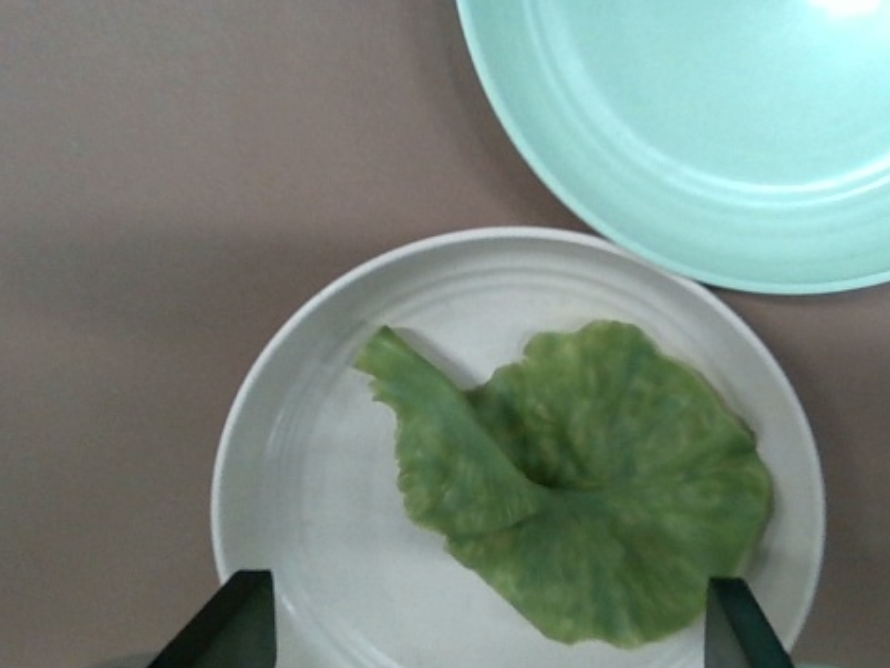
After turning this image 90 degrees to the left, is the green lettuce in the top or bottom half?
top
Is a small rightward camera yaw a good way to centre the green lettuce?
yes
